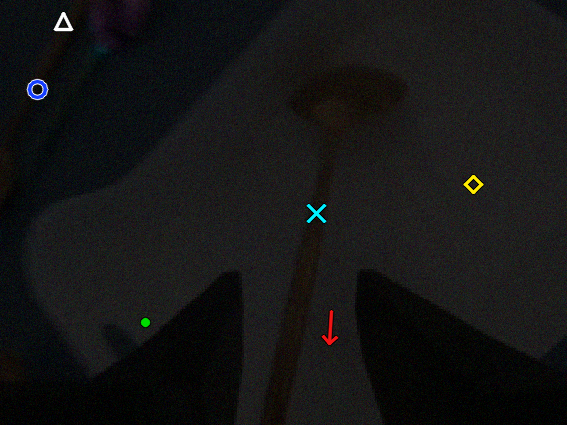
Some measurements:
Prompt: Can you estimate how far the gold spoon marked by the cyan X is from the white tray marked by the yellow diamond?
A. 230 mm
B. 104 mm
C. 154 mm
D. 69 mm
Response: D. 69 mm

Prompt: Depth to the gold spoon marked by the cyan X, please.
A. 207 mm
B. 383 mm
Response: A. 207 mm

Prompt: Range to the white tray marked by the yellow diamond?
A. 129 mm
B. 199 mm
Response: B. 199 mm

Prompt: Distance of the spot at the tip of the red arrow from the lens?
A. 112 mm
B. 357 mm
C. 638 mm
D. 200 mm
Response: D. 200 mm

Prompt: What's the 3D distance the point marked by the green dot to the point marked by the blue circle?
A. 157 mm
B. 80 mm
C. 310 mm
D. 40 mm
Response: A. 157 mm

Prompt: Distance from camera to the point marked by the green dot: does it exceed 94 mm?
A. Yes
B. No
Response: A. Yes

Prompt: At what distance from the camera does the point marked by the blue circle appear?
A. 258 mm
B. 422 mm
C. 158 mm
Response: A. 258 mm

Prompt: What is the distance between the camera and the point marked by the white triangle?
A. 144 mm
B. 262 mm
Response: B. 262 mm

